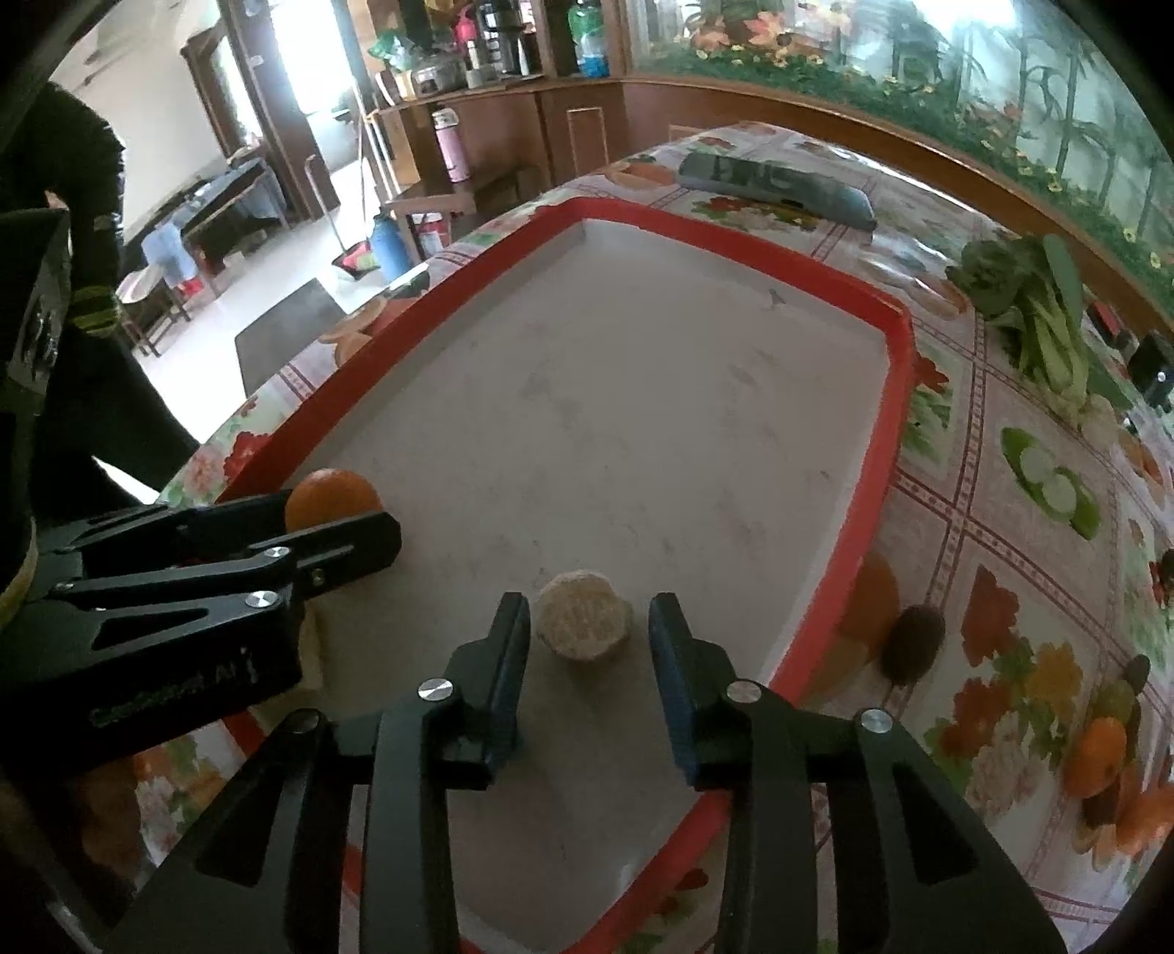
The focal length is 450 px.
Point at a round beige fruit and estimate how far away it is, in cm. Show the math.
Location: (584, 615)
Edge pixels: (549, 582), (613, 652)
Apparent span = sqrt((613 - 549)^2 + (652 - 582)^2) = 95 px
Physical span ≈ 2.4 cm
Distance = focal length * physical span / apparent span = 450 * 2.4 / 95 = 11.4 cm
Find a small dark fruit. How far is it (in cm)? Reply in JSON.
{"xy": [912, 637], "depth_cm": 10.7}
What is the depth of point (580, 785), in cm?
10.9
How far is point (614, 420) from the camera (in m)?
0.17
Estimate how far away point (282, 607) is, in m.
0.07
